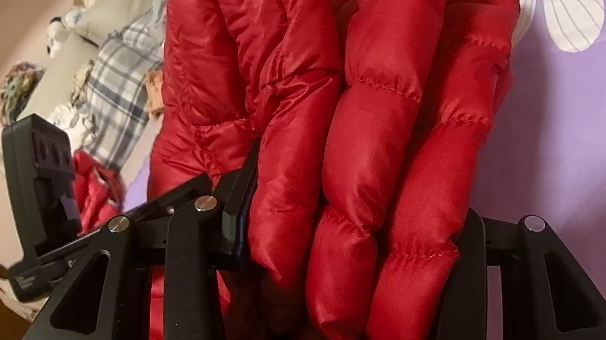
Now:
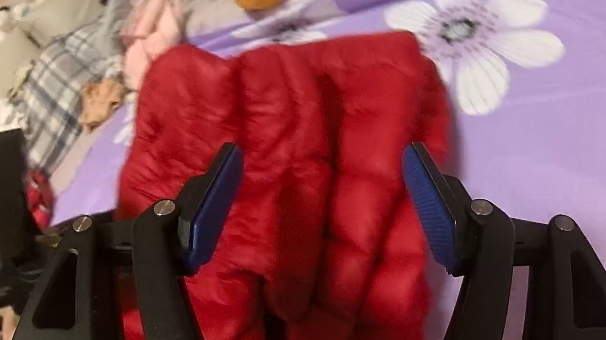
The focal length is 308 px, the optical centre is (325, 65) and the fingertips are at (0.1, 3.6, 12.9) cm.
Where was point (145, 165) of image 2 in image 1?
[175, 133]
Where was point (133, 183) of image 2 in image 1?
[165, 156]
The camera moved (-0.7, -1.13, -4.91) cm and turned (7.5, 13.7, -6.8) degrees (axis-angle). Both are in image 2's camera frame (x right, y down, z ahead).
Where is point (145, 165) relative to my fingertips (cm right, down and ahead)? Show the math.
Same point in image 1: (175, 133)
Lens distortion: too large to triangulate
Estimated depth ~ 19.2 cm
Right of the camera ~ -13.5 cm
Down from the camera ~ 7.4 cm
From the fingertips = (right, down, depth) - fingertips = (-13.5, 7.4, 19.2) - (0.1, 3.6, 12.9) = (-13.6, 3.8, 6.3) cm
Between the fingers? no
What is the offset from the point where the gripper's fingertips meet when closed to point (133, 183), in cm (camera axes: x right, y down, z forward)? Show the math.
Same point in image 1: (165, 156)
Lens distortion: too large to triangulate
Estimated depth ~ 19.1 cm
Right of the camera ~ -14.9 cm
Down from the camera ~ 9.1 cm
From the fingertips = (right, down, depth) - fingertips = (-14.9, 9.1, 19.1) - (0.1, 3.6, 12.9) = (-15.0, 5.5, 6.2) cm
Between the fingers? no
